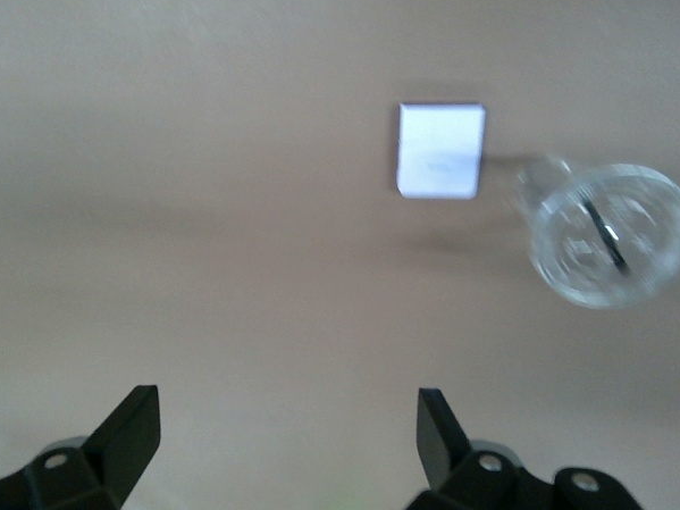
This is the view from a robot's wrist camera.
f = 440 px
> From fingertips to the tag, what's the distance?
32.0 cm, roughly.
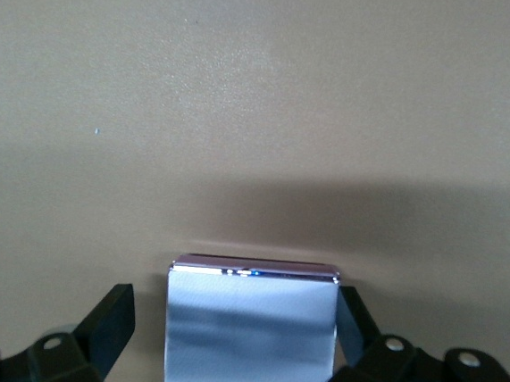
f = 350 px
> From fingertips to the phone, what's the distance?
1.8 cm, roughly.
